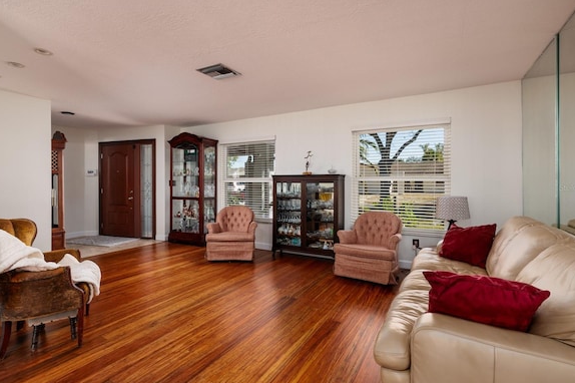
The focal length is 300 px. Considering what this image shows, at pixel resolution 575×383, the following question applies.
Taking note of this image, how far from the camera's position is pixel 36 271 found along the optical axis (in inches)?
78.7

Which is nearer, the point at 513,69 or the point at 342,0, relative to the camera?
the point at 342,0

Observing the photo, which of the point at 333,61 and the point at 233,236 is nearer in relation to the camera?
the point at 333,61

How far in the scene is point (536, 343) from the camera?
1212mm

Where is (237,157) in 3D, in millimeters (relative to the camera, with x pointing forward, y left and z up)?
(6144, 1029, 695)

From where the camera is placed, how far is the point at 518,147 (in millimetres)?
3901

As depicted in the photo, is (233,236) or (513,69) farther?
(233,236)

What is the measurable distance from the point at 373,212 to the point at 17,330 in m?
4.09

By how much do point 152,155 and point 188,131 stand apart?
0.97 meters

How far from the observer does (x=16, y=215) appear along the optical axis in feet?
13.6

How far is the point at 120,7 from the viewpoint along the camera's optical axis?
83.8 inches

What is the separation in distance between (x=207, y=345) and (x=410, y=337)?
1.53 metres

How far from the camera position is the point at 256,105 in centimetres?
491

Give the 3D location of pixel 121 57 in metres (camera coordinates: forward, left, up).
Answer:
(2.97, 1.69, 1.36)

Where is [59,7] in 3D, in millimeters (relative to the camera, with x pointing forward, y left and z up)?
(2104, 1659, 1338)

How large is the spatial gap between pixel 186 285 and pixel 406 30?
3501mm

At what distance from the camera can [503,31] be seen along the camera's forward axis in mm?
2612

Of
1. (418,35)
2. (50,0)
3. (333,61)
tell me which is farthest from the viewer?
(333,61)

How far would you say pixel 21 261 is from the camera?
192 cm

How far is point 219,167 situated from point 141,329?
163 inches

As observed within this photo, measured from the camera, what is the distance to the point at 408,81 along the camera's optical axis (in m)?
3.82

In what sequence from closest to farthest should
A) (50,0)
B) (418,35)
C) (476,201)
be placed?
(50,0) → (418,35) → (476,201)

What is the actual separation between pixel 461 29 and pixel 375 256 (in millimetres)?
2455
